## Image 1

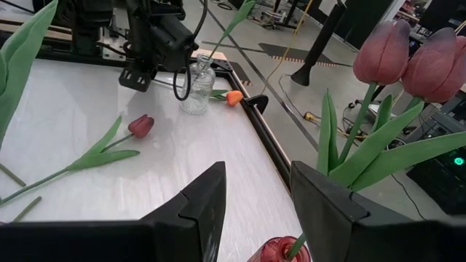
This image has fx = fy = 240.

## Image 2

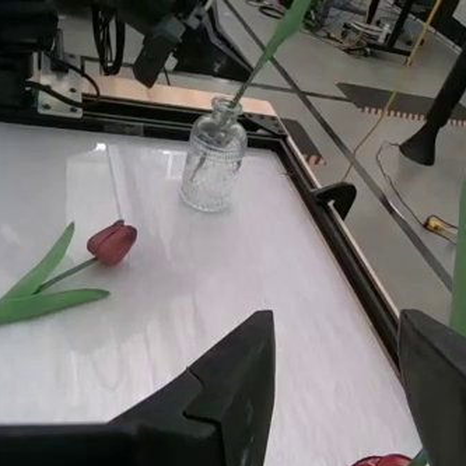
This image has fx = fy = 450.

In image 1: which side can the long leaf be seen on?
Right.
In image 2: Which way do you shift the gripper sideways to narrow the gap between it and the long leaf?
Left.
